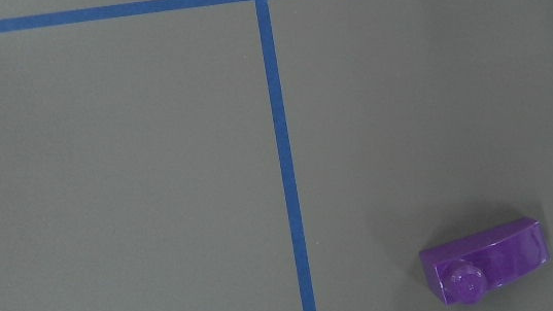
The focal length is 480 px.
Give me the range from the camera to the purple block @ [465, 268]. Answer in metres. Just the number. 0.328
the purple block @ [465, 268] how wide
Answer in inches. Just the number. 1.7
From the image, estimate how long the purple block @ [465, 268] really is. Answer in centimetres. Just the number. 9.3
